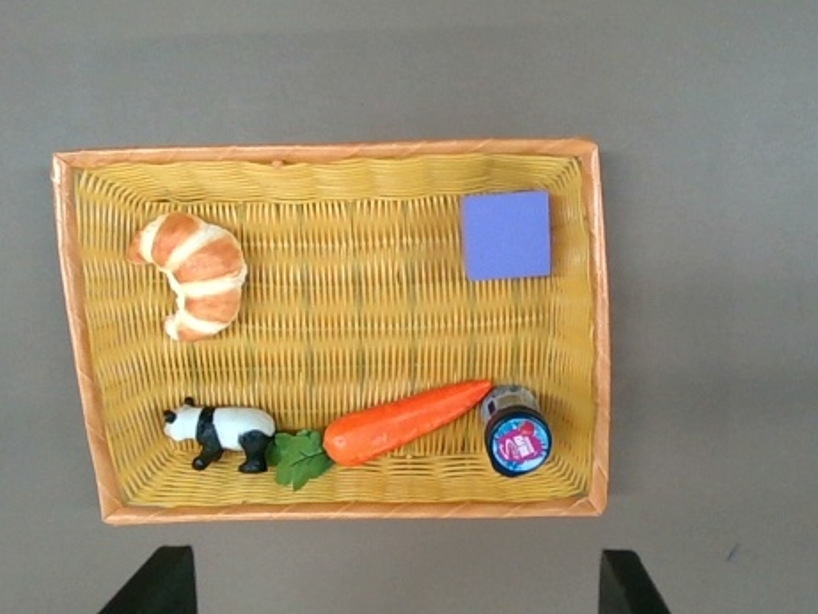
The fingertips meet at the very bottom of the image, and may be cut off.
how far do I still have to push forward to be even with the croissant at (199, 259) about 35.6 cm
What move in the gripper's own frame would carry the fingertips to the basket at (361, 314)? 5.6 cm left, then 3.9 cm up, then 40.8 cm forward
Could you work out how far sideways the hand has to go to line up with the croissant at (199, 259)? 17.0 cm left
Per the end effector's camera, does it need to go up or down to point at the croissant at (199, 259)? up
